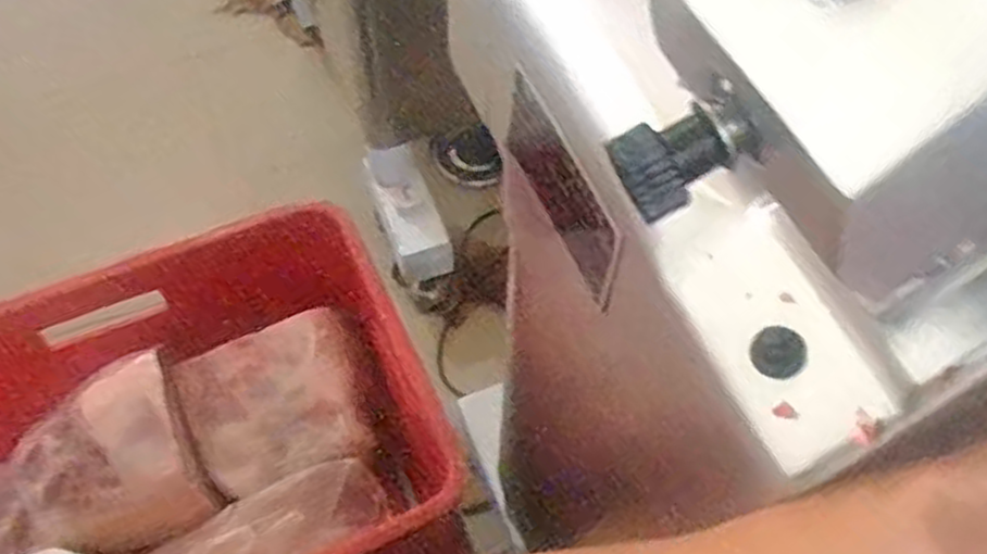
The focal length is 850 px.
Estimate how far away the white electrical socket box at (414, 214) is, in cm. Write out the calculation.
Edges: (383, 148), (433, 279)
Real size ≈ 22.2 cm
Apparent size = sqrt((433 - 383)^2 + (279 - 148)^2) = 140 px
Distance from the camera = focal length * real size / apparent size = 850 * 22.2 / 140 = 134.8 cm
